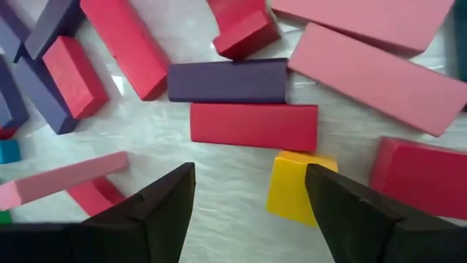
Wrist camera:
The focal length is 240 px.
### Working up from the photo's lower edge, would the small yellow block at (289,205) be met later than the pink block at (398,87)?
no

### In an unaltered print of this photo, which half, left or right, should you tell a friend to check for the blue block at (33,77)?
left

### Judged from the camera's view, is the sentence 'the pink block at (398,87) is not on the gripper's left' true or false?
true

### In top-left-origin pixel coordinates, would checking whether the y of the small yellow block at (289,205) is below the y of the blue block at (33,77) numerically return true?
no

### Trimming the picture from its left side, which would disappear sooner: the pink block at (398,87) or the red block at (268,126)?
the red block

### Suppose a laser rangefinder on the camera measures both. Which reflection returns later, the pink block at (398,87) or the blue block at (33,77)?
the blue block

